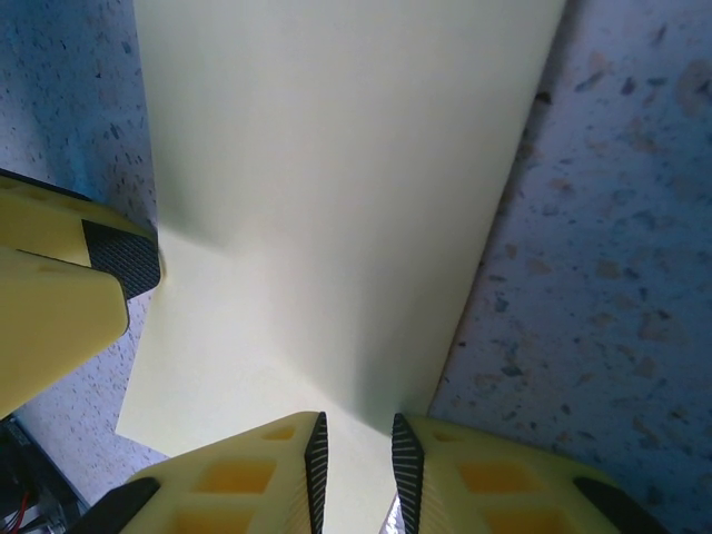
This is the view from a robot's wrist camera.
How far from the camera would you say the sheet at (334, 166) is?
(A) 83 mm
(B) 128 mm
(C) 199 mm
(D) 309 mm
A

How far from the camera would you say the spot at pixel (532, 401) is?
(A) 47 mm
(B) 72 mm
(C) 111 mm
B

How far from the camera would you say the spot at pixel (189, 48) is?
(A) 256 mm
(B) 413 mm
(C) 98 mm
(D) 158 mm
C

